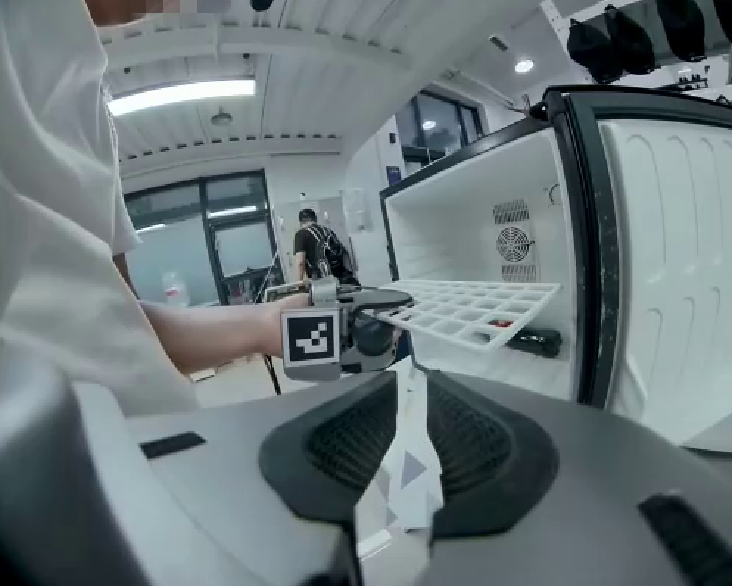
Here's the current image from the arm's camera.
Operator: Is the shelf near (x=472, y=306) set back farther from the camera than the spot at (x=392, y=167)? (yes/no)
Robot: No.
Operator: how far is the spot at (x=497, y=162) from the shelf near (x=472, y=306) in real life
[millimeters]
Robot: 210mm or so.
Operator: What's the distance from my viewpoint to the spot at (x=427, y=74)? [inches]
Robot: The spot at (x=427, y=74) sits about 55.1in away.
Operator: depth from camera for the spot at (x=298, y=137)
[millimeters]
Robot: I'd estimate 2750mm.
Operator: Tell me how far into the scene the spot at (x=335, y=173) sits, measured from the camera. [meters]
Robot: It's roughly 3.125m from the lens.
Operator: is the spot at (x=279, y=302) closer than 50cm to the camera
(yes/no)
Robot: Yes.
